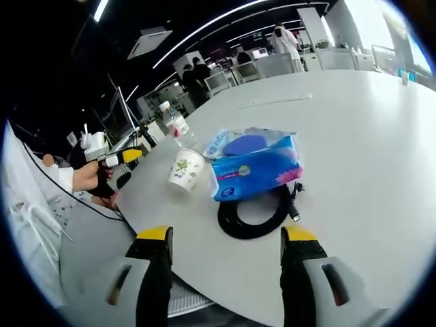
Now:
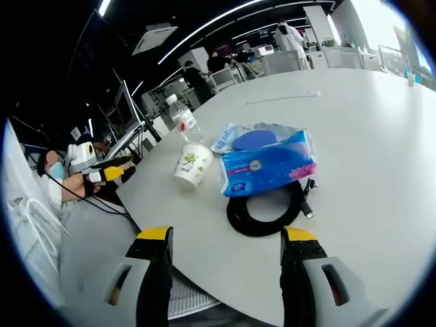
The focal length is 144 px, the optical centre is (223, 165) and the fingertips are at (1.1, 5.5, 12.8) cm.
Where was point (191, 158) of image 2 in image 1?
[183, 164]
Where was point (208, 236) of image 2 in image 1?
[201, 239]
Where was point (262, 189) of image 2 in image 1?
[250, 193]
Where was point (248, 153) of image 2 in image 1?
[237, 159]
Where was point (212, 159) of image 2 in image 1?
[204, 164]
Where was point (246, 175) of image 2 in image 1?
[235, 180]
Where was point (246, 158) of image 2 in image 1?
[235, 163]
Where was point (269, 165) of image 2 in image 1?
[257, 170]
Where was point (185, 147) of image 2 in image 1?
[178, 153]
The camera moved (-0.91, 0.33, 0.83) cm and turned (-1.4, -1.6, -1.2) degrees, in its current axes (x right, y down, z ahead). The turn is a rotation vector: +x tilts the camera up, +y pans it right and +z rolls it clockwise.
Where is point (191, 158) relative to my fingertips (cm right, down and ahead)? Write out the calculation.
Same point in image 1: (183, 164)
Lens distortion: small
Corrected for the turn = (183, 164) rotated by (1.4, 1.6, 1.2) degrees = (187, 160)
Parallax in x = 187 - 191 = -4 px, too small to triangulate
Depth by eye ≈ 27.2 cm
Right of the camera ≈ -6.3 cm
Down from the camera ≈ -1.3 cm
From the fingertips = (right, down, depth) - fingertips = (-6.3, -1.3, 27.2) - (1.1, 5.5, 12.8) = (-7.4, -6.8, 14.4) cm
Between the fingers? no
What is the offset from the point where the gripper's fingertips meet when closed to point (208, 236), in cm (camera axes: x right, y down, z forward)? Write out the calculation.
Same point in image 1: (201, 239)
Lens distortion: small
Corrected for the turn = (201, 239) rotated by (1.4, 1.6, 1.2) degrees = (204, 234)
Parallax in x = 204 - 208 = -4 px, too small to triangulate
Depth by eye ≈ 19.2 cm
Right of the camera ≈ -2.2 cm
Down from the camera ≈ 10.5 cm
From the fingertips = (right, down, depth) - fingertips = (-2.2, 10.5, 19.2) - (1.1, 5.5, 12.8) = (-3.3, 5.0, 6.4) cm
Between the fingers? no
